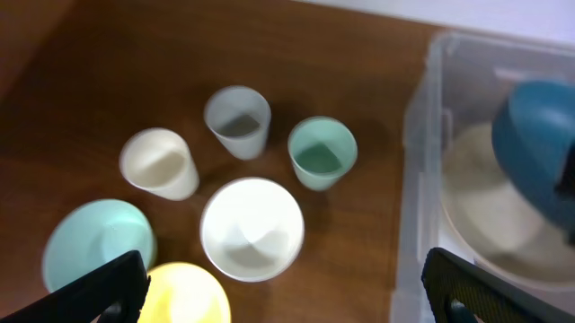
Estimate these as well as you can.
Prompt: How much distance separates the camera from the surface at (433, 264)?
Response: 3.6 in.

Prompt: How much distance separates the camera from the surface at (168, 222)?
Response: 15.5 in.

Prompt: How much distance separates the camera from the surface at (105, 279)?
Response: 2.9 in.

